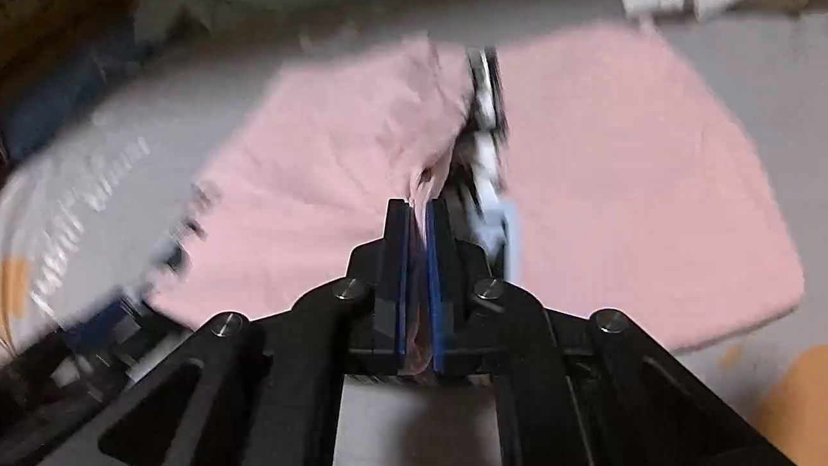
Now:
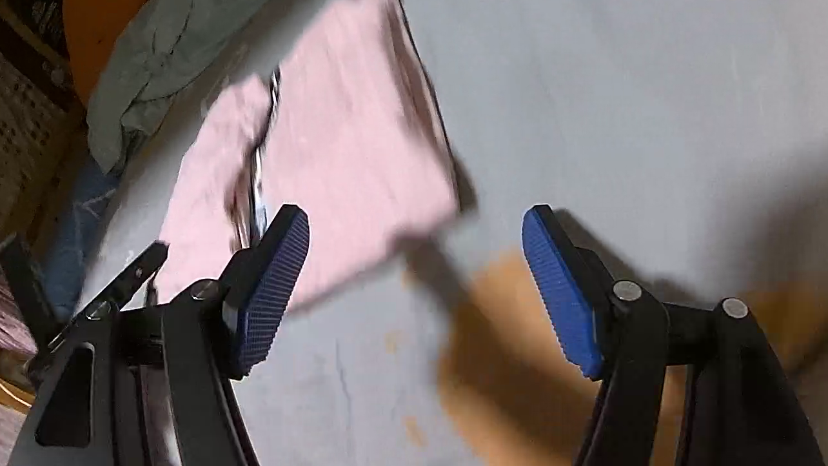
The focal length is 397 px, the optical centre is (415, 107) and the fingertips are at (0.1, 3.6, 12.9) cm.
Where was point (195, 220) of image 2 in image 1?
[355, 163]
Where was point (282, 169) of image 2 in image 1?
[535, 179]
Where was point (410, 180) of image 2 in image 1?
[785, 262]
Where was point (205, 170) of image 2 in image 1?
[374, 114]
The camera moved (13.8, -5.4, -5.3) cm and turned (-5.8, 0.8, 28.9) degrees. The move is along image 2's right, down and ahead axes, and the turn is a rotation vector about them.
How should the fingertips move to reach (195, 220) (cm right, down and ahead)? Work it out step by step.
In image 1: (355, 163)
Lens distortion: too large to triangulate
Estimated depth ≈ 25.5 cm
Right of the camera ≈ -16.5 cm
Down from the camera ≈ 8.5 cm
From the fingertips = (right, down, depth) - fingertips = (-16.5, 8.5, 25.5) - (0.1, 3.6, 12.9) = (-16.6, 4.9, 12.6) cm
Between the fingers? no
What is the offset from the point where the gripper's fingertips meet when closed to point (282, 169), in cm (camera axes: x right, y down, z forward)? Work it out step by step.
In image 1: (535, 179)
Lens distortion: small
Without the rotation = (535, 179) rotated by (5.8, -0.8, -28.9) degrees = (538, 75)
Disparity in x = 538 - 282 = 256 px
Pixels from centre = 538 - 415 = 123 px
Depth = (focal length · move right - pixels from centre · move ahead) / disparity = (397 · 13.8 - 123 · (-5.3)) / 256 = (5478.6 - (-651.9)) / 256 = 6130.5 / 256 = 23.9 cm
Right of the camera ≈ -8.4 cm
Down from the camera ≈ 3.9 cm
From the fingertips = (right, down, depth) - fingertips = (-8.4, 3.9, 23.9) - (0.1, 3.6, 12.9) = (-8.5, 0.3, 11.0) cm
Between the fingers? no
